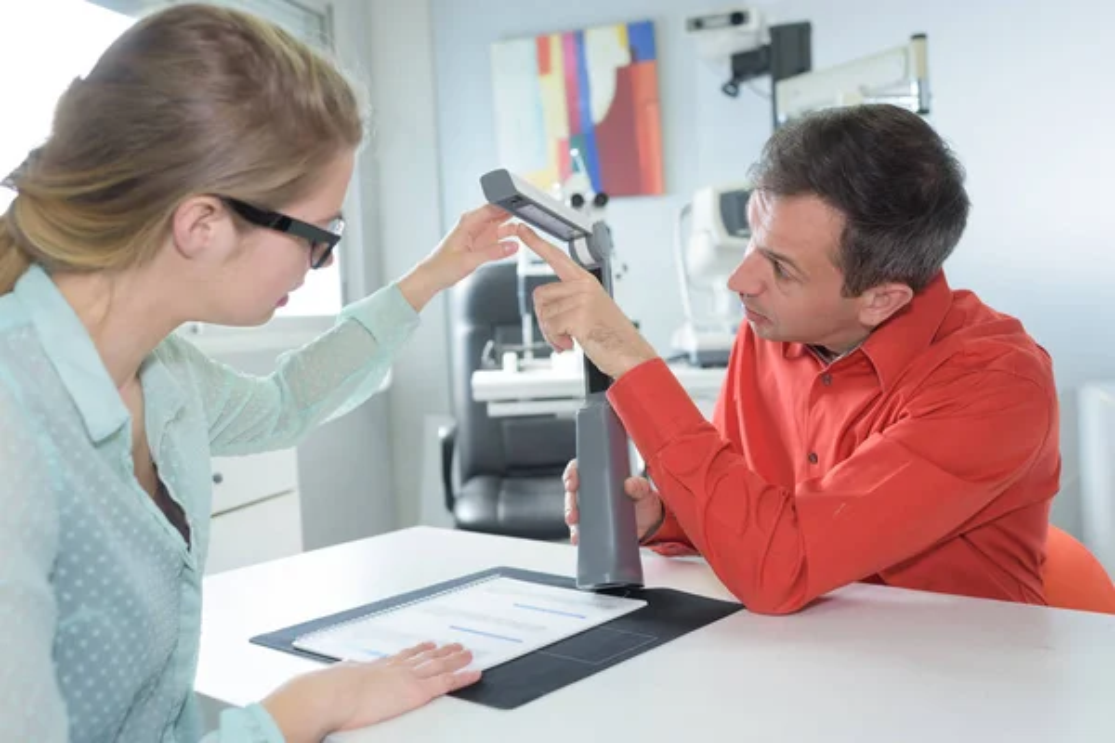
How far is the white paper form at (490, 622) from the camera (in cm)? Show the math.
Endpoints: (294, 647), (645, 602)
True size ≈ 36.3 cm
Apparent size = sqrt((645 - 294)^2 + (647 - 602)^2) = 354 px
Focal length ≈ 1020 px
Depth = focal length * true size / apparent size = 1020 * 36.3 / 354 = 104.6 cm
